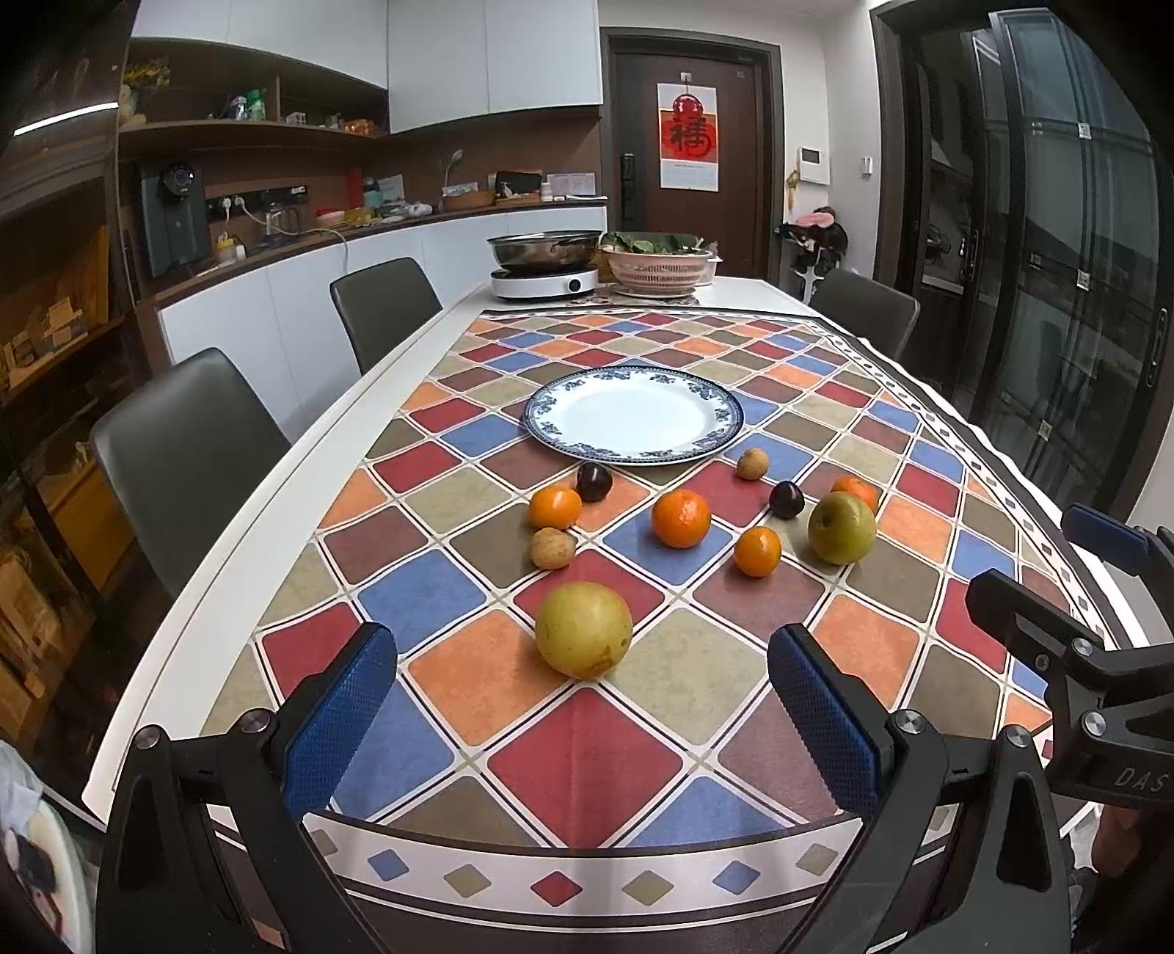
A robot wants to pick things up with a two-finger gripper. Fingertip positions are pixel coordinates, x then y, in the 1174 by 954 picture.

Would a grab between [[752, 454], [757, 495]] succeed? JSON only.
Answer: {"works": true}

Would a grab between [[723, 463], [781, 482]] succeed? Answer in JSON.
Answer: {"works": true}

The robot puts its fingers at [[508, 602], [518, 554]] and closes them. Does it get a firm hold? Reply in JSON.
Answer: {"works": false, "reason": "misses"}

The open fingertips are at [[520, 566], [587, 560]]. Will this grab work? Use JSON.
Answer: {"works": true}

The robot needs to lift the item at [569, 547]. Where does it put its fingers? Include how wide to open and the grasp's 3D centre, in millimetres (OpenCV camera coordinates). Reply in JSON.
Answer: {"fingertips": [[498, 563], [609, 556]], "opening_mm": 71, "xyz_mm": [-18, 39, 284]}

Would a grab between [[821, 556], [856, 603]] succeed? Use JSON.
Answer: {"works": false, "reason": "misses"}

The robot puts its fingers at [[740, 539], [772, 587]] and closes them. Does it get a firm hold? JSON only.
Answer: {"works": true}

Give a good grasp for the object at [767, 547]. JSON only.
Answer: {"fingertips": [[717, 551], [792, 574]]}

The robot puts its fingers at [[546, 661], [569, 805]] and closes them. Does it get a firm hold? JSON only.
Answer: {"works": false, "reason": "finger_hits_object"}

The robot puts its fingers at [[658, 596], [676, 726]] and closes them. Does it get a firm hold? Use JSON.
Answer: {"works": false, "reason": "misses"}

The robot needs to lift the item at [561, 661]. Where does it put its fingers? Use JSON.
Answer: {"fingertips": [[517, 649], [651, 641]]}

